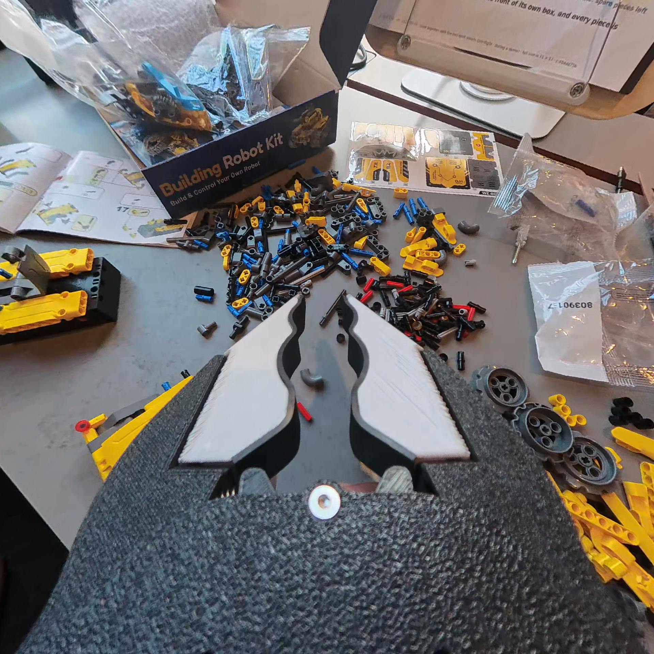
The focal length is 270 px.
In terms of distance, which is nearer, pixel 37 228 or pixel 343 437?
pixel 343 437

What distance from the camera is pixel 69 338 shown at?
24.3 cm

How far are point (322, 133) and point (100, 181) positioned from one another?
265 mm

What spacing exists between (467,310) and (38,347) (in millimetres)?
381

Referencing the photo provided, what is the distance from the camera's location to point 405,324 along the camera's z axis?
0.782ft

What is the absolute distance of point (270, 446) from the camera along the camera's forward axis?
67mm

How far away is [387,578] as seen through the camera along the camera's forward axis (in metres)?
0.043

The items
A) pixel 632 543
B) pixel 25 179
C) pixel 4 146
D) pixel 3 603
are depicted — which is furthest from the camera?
pixel 4 146

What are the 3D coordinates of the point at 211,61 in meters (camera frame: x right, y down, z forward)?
(-0.153, -0.352, 0.363)

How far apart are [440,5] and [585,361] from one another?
0.399 meters

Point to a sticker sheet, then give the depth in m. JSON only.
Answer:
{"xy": [424, 159], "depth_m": 0.348}

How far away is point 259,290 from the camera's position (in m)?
0.256

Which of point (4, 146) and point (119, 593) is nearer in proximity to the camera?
point (119, 593)

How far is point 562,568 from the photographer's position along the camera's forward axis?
0.047 metres

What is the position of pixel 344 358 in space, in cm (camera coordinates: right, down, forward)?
(1.5, 2.7, 23.6)

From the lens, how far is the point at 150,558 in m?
0.044

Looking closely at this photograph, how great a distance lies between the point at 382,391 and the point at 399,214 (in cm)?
27.4

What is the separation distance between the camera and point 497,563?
0.044 meters
